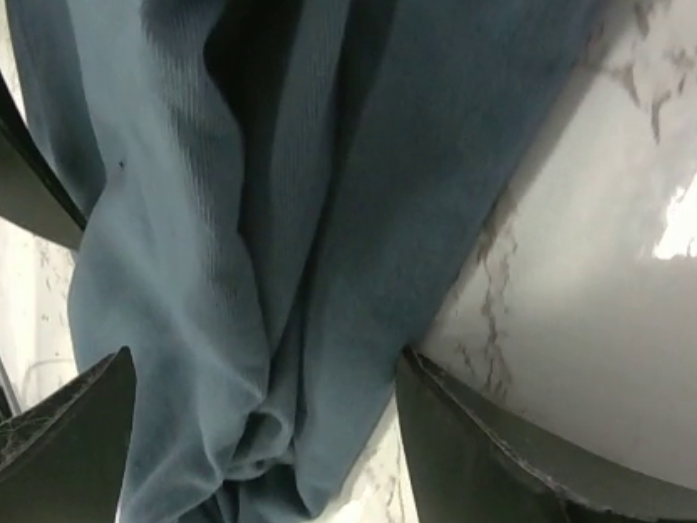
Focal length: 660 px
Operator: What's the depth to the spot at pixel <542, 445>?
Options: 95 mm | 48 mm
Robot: 95 mm
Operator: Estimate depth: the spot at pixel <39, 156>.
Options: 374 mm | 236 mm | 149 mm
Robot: 236 mm
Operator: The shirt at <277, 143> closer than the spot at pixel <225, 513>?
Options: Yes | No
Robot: Yes
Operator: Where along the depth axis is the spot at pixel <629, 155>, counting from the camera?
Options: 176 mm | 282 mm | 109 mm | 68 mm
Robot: 109 mm
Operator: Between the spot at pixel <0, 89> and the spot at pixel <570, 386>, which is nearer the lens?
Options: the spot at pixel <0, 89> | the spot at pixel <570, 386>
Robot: the spot at pixel <570, 386>
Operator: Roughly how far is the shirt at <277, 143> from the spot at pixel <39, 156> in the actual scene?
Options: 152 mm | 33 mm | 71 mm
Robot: 152 mm
